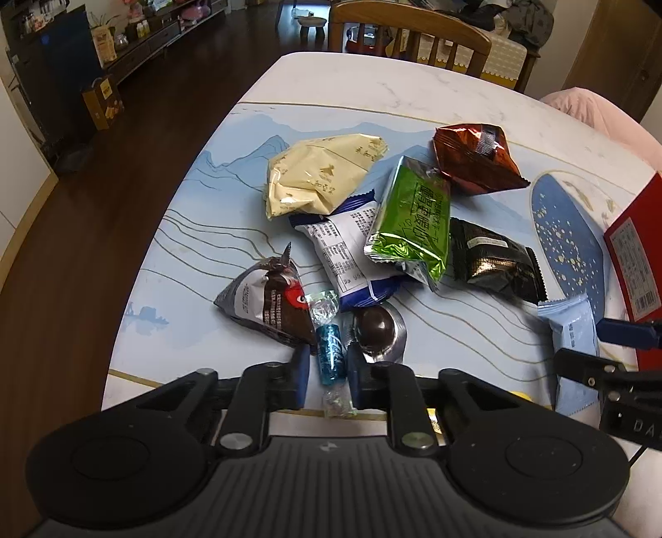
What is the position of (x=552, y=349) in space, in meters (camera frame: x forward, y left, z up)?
(0.177, -0.163, -0.053)

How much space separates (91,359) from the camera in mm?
830

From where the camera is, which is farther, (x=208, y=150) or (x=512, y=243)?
(x=208, y=150)

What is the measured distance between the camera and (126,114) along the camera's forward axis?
5.007 feet

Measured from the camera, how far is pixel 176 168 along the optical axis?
4.197 ft

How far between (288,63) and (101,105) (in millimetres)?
1804

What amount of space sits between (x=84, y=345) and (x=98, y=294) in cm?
20.7

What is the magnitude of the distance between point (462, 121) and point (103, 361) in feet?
3.853

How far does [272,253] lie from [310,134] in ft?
0.444

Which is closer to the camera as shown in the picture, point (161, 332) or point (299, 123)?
point (161, 332)

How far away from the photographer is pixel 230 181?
9.15 inches

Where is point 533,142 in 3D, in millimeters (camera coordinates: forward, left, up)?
(306, -263, 172)

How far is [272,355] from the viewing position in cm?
16.9

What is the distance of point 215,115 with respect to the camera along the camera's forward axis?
1500 mm

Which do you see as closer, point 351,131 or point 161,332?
point 161,332

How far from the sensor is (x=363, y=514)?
41 mm

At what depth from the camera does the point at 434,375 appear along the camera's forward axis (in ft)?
0.550

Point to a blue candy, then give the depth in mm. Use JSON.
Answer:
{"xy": [331, 350], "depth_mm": 157}
